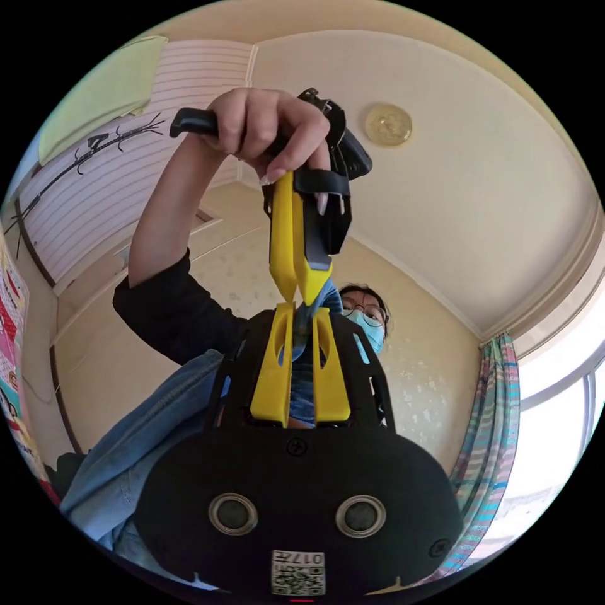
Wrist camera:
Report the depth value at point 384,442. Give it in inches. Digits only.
1.8
